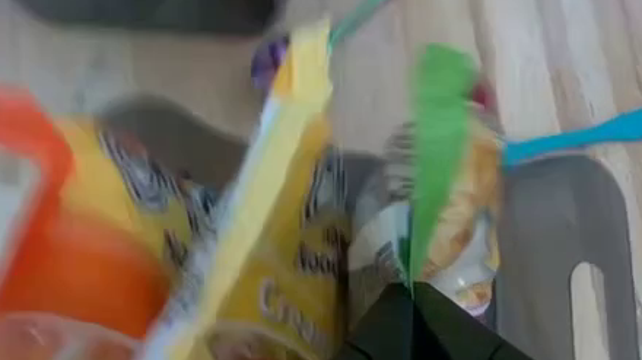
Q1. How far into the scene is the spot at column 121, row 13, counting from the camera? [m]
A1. 0.218 m

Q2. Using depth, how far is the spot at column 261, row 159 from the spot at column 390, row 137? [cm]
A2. 16.4 cm

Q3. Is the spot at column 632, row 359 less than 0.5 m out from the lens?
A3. yes

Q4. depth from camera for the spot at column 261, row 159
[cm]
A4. 9.3 cm

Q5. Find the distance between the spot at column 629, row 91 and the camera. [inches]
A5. 11.5 in

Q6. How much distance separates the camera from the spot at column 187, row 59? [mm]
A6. 238 mm

